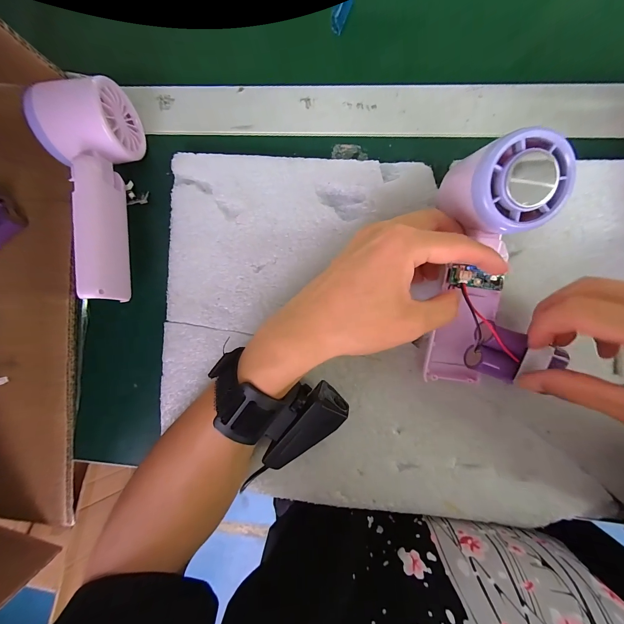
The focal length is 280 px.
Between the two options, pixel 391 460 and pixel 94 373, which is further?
pixel 94 373

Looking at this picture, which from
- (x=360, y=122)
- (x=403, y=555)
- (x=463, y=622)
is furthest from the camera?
(x=360, y=122)

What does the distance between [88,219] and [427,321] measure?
0.800 ft

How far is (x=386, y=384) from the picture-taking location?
22.5 centimetres

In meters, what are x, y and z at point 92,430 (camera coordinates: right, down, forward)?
(-0.208, 0.113, 0.263)

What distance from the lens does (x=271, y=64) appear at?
1.676 ft

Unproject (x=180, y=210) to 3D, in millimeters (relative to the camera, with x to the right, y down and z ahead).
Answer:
(-111, -86, 232)

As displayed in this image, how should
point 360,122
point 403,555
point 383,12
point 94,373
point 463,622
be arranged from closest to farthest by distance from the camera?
point 463,622 → point 403,555 → point 360,122 → point 94,373 → point 383,12

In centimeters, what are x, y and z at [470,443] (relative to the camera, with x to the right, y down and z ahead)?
(12.6, 10.4, 22.0)

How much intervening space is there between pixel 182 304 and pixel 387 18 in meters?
0.600

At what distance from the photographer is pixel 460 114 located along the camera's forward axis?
0.727 ft

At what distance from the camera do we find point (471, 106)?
22.1cm

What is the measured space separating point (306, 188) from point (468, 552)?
29.4 cm

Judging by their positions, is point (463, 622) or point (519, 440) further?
point (519, 440)

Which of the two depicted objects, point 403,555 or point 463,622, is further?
point 403,555

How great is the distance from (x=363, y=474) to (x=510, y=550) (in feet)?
0.348

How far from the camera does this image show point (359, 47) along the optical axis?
507 mm

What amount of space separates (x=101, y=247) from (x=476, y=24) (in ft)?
2.009

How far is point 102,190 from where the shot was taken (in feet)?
0.689

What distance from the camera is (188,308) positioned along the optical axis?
234mm

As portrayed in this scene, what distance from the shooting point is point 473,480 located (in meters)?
0.218

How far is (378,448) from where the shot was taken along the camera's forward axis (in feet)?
0.738

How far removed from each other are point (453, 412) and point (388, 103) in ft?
0.842
